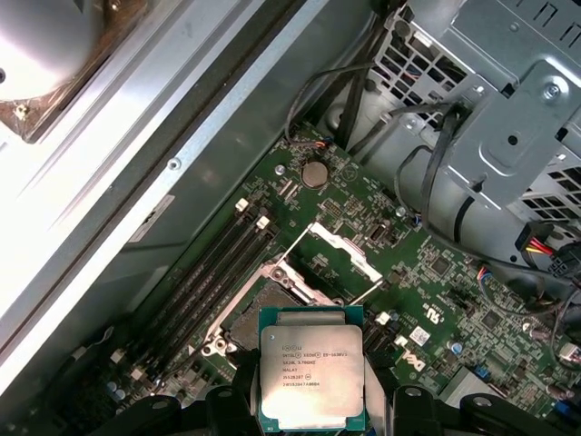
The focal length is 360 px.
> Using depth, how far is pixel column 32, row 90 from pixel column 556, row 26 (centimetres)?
38.0 cm
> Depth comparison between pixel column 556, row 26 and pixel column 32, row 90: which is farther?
pixel column 32, row 90
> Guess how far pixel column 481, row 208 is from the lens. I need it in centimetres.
29.2 cm
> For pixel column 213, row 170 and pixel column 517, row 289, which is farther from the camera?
pixel column 517, row 289
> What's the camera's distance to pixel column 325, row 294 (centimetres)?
27.9 cm
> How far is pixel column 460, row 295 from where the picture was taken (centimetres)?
28.3 cm
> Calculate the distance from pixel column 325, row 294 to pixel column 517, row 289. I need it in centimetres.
16.3 cm
